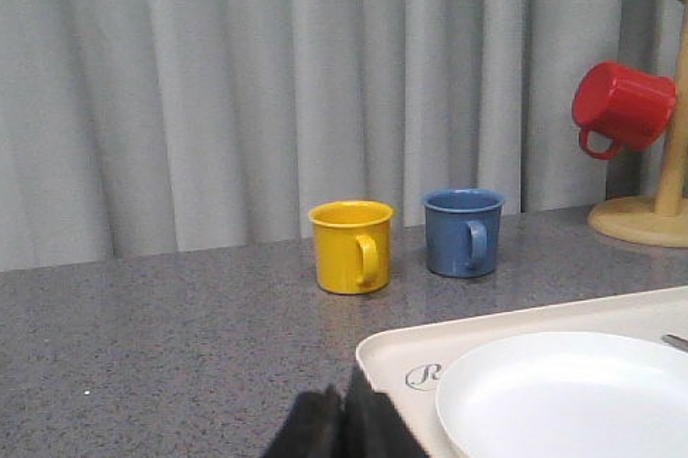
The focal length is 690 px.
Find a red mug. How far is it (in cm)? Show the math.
Location: (623, 102)
Edges: (573, 100), (665, 127)
Size in pixels = sqrt((665 - 573)^2 + (127 - 100)^2) = 96 px
True size: about 9.6 cm
Depth = focal length * true size / size in pixels = 690 * 9.6 / 96 = 69.0 cm
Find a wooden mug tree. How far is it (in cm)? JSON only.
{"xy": [667, 219], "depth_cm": 76.0}
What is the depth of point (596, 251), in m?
0.713
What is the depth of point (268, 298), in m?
0.637
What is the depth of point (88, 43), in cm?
69.6
